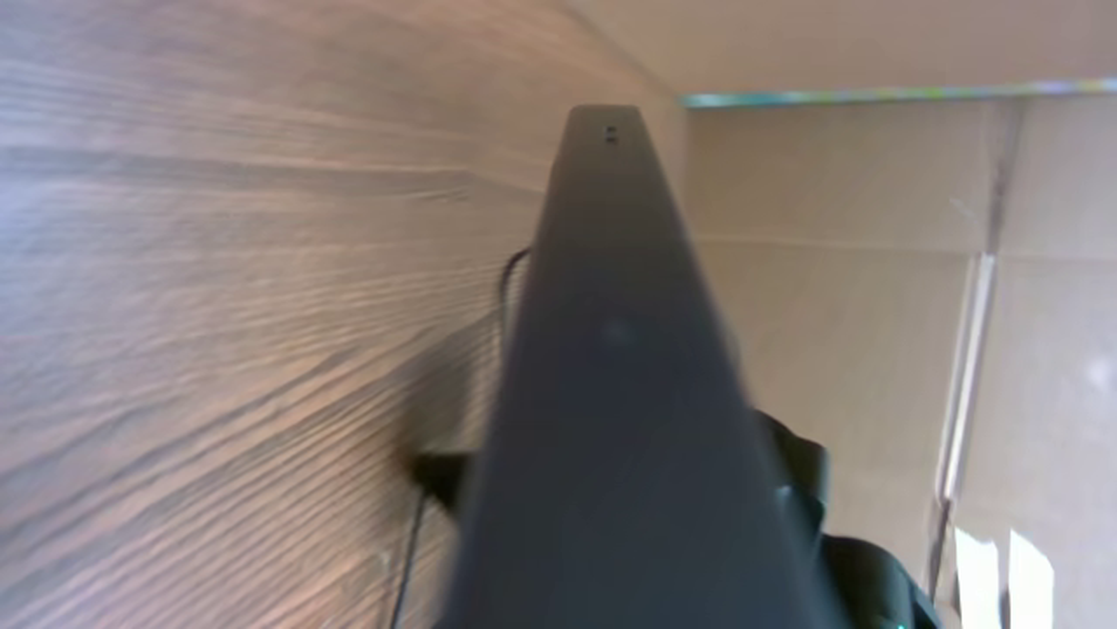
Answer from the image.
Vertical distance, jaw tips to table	0.191 m
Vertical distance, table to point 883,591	0.273 m
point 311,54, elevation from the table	0.000 m
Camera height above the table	0.228 m
